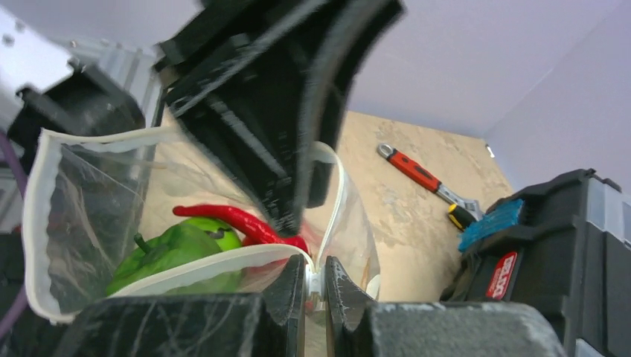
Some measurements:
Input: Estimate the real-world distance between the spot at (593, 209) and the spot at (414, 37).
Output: 15.8 in
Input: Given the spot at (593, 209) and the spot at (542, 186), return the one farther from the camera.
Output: The spot at (542, 186)
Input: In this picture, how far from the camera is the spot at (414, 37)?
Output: 23.0 in
